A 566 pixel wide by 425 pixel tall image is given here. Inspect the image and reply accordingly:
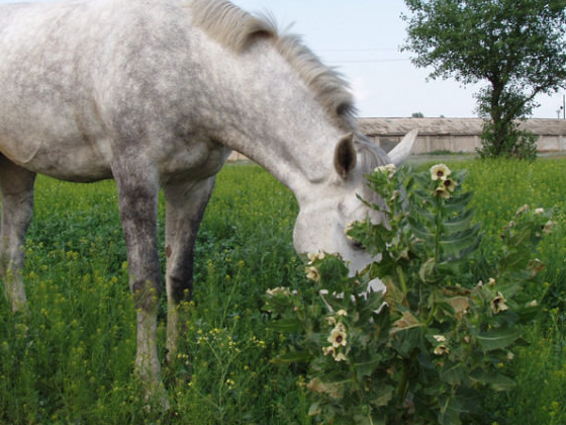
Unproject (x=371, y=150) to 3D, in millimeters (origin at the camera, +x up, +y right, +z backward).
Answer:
(296, 418, -3012)

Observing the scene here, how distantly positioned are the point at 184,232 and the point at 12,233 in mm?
1726

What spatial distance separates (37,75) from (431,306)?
3.10 meters

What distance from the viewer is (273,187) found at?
10338 millimetres

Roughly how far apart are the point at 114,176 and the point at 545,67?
3015 centimetres

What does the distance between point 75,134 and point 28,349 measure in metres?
1.33

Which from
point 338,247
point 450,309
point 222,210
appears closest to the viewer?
point 450,309

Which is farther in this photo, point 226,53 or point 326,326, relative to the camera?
point 226,53

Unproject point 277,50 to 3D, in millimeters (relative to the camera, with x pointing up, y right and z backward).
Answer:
(894, -31, -3454)

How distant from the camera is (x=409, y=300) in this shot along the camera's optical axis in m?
2.06

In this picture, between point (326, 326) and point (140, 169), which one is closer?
point (326, 326)

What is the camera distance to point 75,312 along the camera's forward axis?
4.13 metres

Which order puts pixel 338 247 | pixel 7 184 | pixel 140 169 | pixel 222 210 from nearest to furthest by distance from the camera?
pixel 338 247 → pixel 140 169 → pixel 7 184 → pixel 222 210

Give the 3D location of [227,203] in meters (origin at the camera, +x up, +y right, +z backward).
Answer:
(0.12, -0.78, -8.90)

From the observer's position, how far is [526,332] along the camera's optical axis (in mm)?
3084

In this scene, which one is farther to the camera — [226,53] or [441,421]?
[226,53]

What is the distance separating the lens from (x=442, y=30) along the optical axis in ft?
96.1

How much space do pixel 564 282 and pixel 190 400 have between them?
135 inches

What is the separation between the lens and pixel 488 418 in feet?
8.86

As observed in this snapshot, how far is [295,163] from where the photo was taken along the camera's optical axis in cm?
330

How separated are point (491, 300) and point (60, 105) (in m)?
3.05

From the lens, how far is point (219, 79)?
3443mm

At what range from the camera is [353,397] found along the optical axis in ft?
6.86
